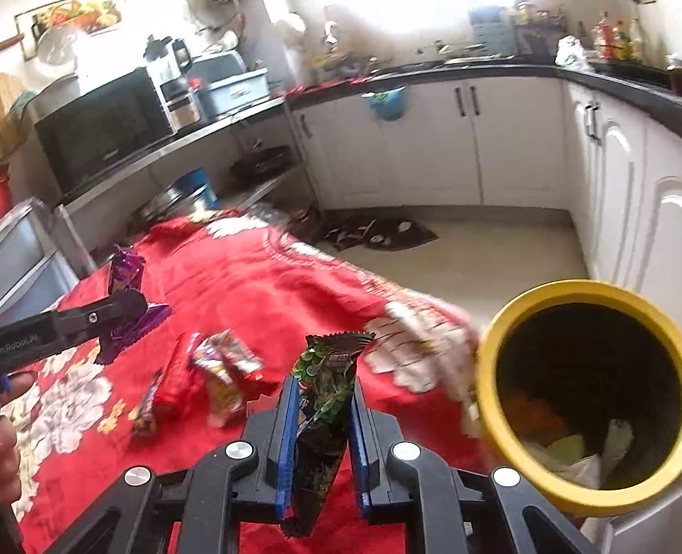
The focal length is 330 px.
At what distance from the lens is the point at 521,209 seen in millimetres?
1343

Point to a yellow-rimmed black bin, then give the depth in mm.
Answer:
(588, 398), 343 mm

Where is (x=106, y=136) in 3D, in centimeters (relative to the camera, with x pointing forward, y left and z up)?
(72.4, 67.3, 43.1)

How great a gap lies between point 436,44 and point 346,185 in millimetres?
1004

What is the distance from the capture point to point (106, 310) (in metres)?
0.151

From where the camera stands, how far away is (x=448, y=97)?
1183 mm

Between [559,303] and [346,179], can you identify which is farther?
[346,179]

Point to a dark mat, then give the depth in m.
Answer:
(378, 231), 1.621 m

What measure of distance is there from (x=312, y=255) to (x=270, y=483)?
0.386 metres

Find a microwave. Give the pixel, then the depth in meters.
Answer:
[103, 123], 0.705 meters

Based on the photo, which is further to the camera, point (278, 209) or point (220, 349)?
point (278, 209)

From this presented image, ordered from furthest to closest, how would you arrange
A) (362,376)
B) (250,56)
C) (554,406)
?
(250,56) → (554,406) → (362,376)

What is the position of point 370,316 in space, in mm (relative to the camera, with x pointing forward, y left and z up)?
(296, -27, -35)

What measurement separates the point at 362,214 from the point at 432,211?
387 mm

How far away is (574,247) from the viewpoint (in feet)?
3.716

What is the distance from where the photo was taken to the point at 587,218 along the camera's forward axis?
2.931 ft

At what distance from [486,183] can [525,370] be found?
1.203 metres

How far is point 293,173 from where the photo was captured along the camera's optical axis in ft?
5.488

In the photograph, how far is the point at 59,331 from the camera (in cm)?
11.0

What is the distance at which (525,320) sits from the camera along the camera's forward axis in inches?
13.20
